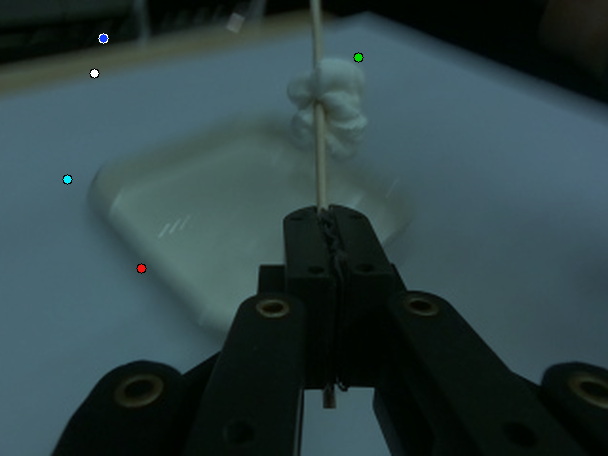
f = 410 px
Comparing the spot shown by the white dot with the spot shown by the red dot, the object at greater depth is the spot shown by the white dot.
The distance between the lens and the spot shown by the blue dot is 70 inches.
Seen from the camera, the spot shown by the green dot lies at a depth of 18 inches.
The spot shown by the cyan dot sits 10 inches from the camera.
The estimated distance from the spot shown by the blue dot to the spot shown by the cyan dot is 74 inches.
